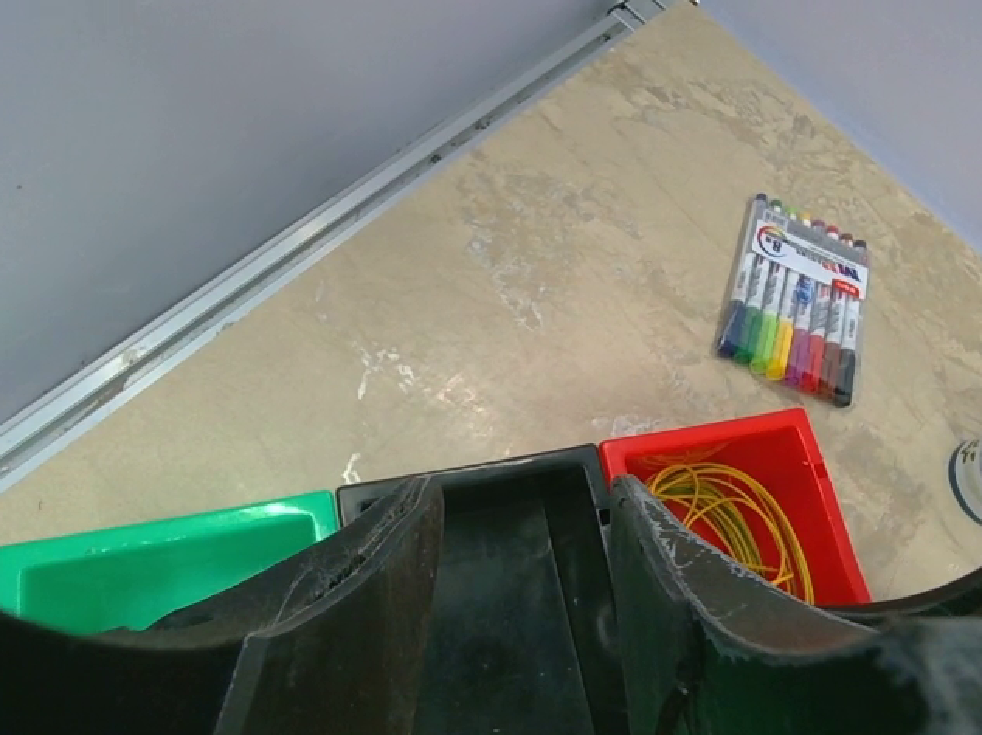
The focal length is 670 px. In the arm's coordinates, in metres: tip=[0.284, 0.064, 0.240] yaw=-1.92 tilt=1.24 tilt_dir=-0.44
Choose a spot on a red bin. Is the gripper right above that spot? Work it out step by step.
Red bin: pixel (765, 445)
Spot straight below the gripper: (431, 589)
Gap right in the image ≈ 0.167 m
Gap up in the image ≈ 0.073 m
Image right, in the arm's axes = (cos(yaw), sin(yaw)) = (cos(-1.92), sin(-1.92)) = (-0.342, -0.940)
Image up, in the arm's axes = (-sin(yaw), cos(yaw)) = (0.940, -0.342)
Move = gap right × image right + gap up × image up = 0.167 × (-0.342, -0.940) + 0.073 × (0.940, -0.342) = (0.012, -0.182) m
Target = tip + move = (0.284, 0.064) + (0.012, -0.182) = (0.296, -0.118) m
Distance to move = √(0.012² + (-0.182)²) = 0.182 m
Lined up (within 0.02 m)? 0.182 ≥ 0.02, so no
